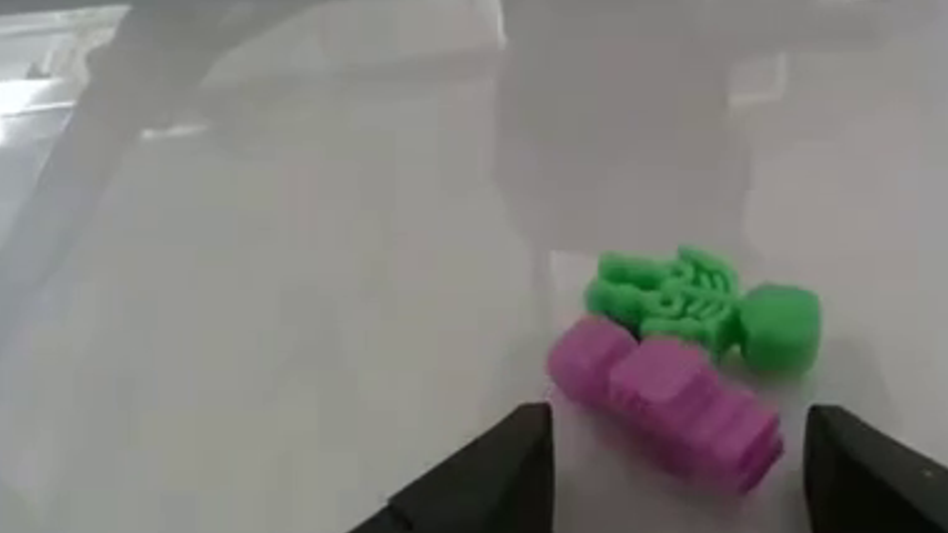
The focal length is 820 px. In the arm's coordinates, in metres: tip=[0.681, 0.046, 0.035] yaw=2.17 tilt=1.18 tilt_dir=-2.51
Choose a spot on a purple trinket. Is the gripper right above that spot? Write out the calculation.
Purple trinket: pixel (666, 406)
Going straight down, the gripper lands at: (678, 442)
Gap right in the picture ≈ -0.001 m
Gap up in the picture ≈ 0.003 m
Picture right, in the arm's axes = (cos(yaw), sin(yaw)) = (cos(2.17), sin(2.17)) = (-0.564, 0.826)
Picture up, in the arm's axes = (-sin(yaw), cos(yaw)) = (-0.826, -0.564)
Move = gap right × picture right + gap up × picture up = -0.001 × (-0.564, 0.826) + 0.003 × (-0.826, -0.564) = (-0.002, -0.003) m
New position = tip + move = (0.681, 0.046) + (-0.002, -0.003) = (0.679, 0.043) m
Distance to move = √((-0.002)² + (-0.003)²) = 0.004 m
Lined up (within 0.02 m)? 0.004 < 0.02, so yes
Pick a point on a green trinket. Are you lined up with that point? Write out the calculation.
Green trinket: pixel (696, 314)
Going straight down, the gripper lands at: (678, 442)
Gap right in the picture ≈ 0.004 m
Gap up in the picture ≈ 0.022 m
Picture right, in the arm's axes = (cos(yaw), sin(yaw)) = (cos(2.17), sin(2.17)) = (-0.564, 0.826)
Picture up, in the arm's axes = (-sin(yaw), cos(yaw)) = (-0.826, -0.564)
Move = gap right × picture right + gap up × picture up = 0.004 × (-0.564, 0.826) + 0.022 × (-0.826, -0.564) = (-0.020, -0.009) m
New position = tip + move = (0.681, 0.046) + (-0.020, -0.009) = (0.661, 0.037) m
Distance to move = √((-0.020)² + (-0.009)²) = 0.022 m
Lined up (within 0.02 m)? 0.022 ≥ 0.02, so no
